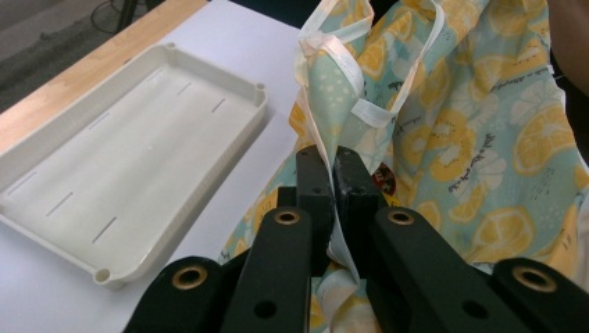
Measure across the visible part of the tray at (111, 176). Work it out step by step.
Physical span ≈ 21.2 cm
Edge pixels: (69, 108), (203, 204)
Apparent span = √((203 - 69)² + (204 - 108)²) = 165 px
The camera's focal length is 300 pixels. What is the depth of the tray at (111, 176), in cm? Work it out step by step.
Depth = focal length · physical span / apparent span = 300 · 21.2 / 165 = 38.5 cm
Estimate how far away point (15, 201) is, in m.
0.34
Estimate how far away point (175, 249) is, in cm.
34.3
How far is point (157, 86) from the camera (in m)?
0.47
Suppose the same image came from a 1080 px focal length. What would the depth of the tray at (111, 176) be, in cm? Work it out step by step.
Depth = focal length · physical span / apparent span = 1080 · 21.2 / 165 = 138.8 cm
